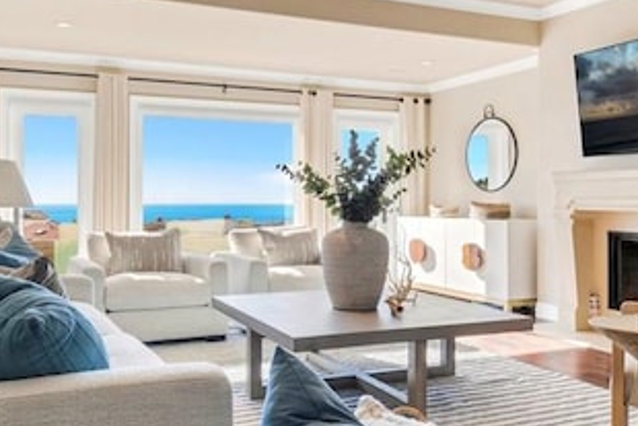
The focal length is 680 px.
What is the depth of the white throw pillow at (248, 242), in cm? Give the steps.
Opposite edges: (228, 242), (263, 242)
Actual size ≈ 30.0 cm
Size in pixels = 263 − 228 = 35 px
Depth = focal length × actual size ÷ size in pixels = 680 × 30.0 ÷ 35 = 582.9 cm
